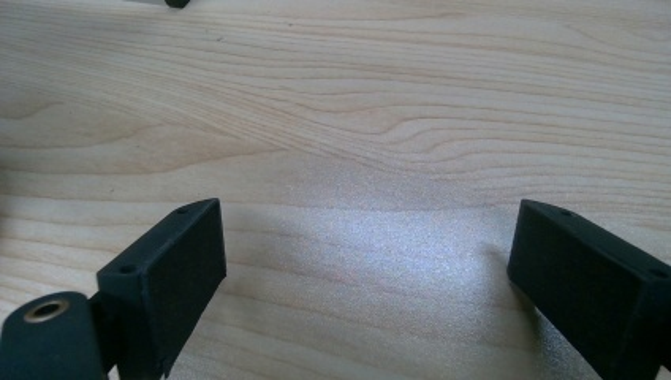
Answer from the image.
depth reading for the surface at <491, 292>	0.076 m
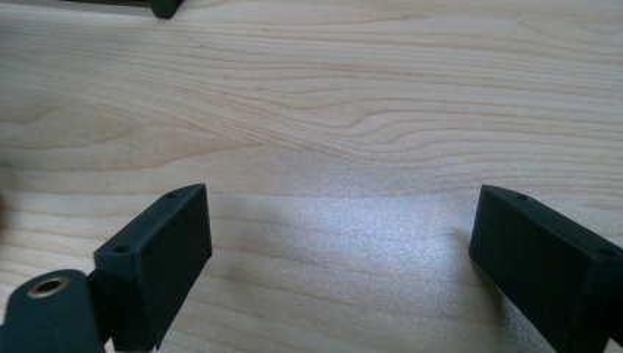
depth reading for the surface at <46, 81>	0.122 m
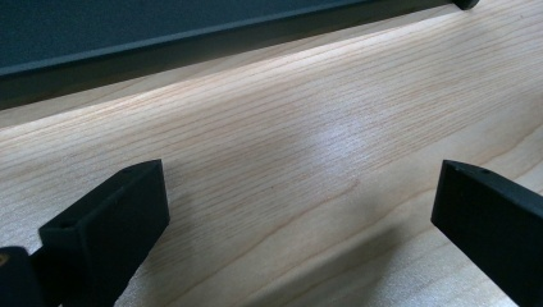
depth reading for the surface at <334, 173>	0.112 m
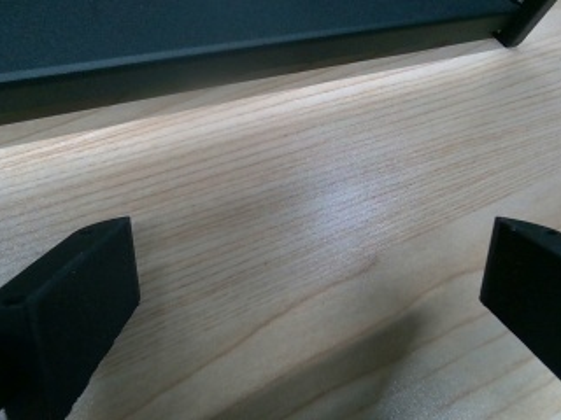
depth reading for the surface at <425, 42>	0.167 m
